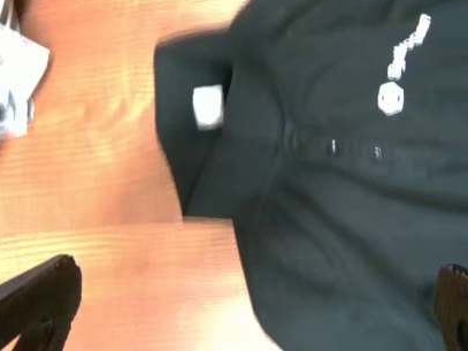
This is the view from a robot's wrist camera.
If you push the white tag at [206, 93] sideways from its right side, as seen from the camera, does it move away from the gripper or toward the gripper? away from the gripper
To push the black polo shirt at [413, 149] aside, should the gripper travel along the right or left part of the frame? right
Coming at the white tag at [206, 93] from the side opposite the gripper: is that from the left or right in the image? left
